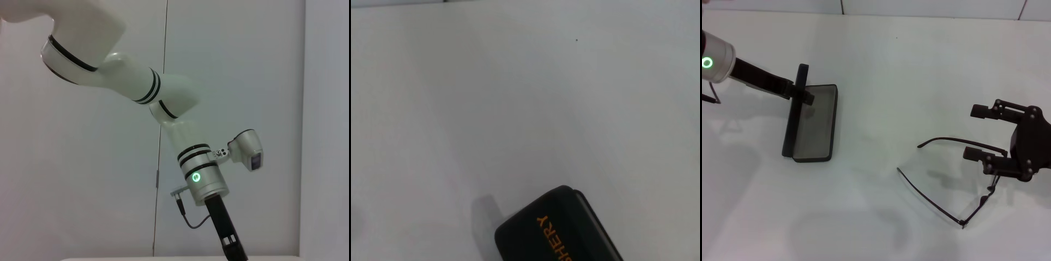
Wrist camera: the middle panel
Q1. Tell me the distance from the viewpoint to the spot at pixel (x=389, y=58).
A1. Approximately 307 millimeters.

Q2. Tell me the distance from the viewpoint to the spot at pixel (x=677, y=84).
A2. Approximately 416 millimeters.

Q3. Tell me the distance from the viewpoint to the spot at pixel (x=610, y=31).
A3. Approximately 425 millimeters.

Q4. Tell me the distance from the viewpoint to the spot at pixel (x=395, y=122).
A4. Approximately 280 millimeters.

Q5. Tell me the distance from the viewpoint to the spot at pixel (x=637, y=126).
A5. Approximately 360 millimeters.

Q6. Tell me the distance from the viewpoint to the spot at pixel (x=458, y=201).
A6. Approximately 265 millimeters.

